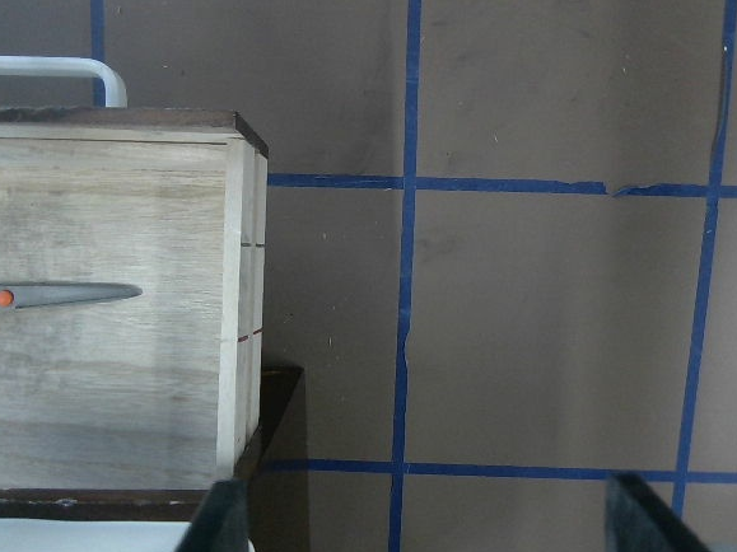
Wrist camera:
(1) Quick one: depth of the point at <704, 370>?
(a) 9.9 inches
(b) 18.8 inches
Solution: (b) 18.8 inches
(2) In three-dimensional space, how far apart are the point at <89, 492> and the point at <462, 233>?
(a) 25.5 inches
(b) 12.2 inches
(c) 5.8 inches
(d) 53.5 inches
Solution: (b) 12.2 inches
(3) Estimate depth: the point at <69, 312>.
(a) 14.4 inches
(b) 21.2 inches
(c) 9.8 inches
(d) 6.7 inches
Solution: (a) 14.4 inches
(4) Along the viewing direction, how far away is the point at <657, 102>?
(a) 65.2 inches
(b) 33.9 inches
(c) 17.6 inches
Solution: (c) 17.6 inches
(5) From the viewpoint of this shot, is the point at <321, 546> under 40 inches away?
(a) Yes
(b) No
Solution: (a) Yes
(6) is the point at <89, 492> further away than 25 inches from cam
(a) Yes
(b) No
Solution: (b) No
